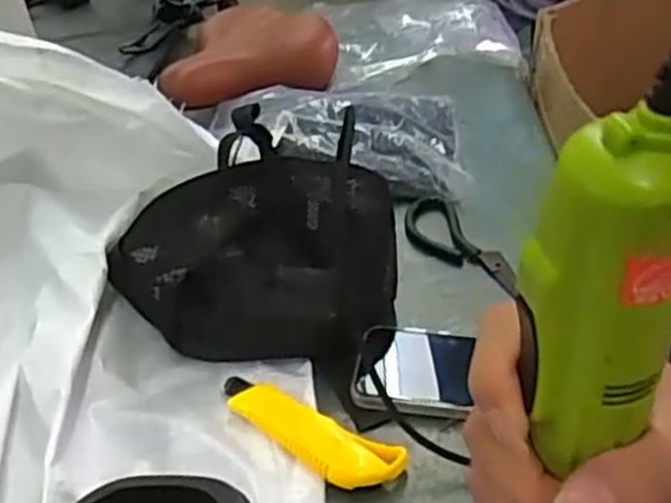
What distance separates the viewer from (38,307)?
1.873ft

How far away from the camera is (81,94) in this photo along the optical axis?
64.0 cm

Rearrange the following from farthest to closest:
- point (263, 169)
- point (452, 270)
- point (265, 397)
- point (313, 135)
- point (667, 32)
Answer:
1. point (667, 32)
2. point (313, 135)
3. point (452, 270)
4. point (263, 169)
5. point (265, 397)

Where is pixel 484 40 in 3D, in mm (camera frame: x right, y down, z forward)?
(194, -275, 1004)

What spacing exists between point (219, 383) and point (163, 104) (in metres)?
0.242

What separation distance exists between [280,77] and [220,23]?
4.66 inches

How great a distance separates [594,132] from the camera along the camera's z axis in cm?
20.9

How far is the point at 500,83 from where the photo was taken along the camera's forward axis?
0.949 meters

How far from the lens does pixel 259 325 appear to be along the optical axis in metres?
0.569

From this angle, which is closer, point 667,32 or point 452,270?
point 452,270

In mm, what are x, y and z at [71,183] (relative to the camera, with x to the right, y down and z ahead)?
(-256, -66, 756)

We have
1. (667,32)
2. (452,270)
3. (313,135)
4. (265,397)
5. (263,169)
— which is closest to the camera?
(265,397)

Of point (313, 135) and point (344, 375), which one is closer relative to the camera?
point (344, 375)

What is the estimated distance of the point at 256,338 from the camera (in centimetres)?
57.2

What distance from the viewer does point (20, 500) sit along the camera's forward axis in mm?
499

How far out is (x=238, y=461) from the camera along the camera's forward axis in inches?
20.04

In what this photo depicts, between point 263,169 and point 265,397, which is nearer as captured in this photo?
point 265,397

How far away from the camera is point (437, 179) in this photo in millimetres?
758

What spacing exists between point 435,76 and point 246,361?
1.592ft

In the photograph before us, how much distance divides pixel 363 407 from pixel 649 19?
746 mm

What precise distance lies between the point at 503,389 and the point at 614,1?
899mm

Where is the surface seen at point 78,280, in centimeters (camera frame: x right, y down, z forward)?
(-18.7, 2.1, 56.8)

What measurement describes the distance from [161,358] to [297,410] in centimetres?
13.3
